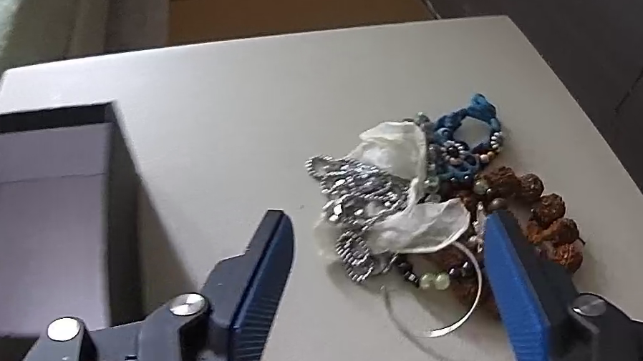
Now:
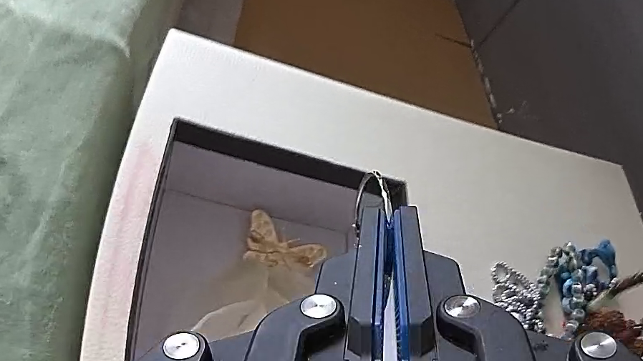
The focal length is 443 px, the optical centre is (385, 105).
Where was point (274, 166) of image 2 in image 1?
[25, 126]
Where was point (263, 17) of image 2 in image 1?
[190, 33]
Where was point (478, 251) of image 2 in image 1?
[290, 149]
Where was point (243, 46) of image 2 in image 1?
hidden
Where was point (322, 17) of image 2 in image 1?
[246, 10]
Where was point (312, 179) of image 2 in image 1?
[52, 126]
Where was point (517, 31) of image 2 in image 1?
out of view
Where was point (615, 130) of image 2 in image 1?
out of view
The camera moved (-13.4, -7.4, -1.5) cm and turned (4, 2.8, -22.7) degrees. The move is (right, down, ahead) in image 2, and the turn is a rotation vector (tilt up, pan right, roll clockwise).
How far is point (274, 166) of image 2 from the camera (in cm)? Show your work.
Same point in image 1: (25, 126)
Lens distortion: too large to triangulate
Depth by eye ≈ 17.2 cm
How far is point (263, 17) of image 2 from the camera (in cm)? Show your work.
Same point in image 1: (190, 33)
Lens distortion: too large to triangulate
Depth by eye ≈ 94.0 cm
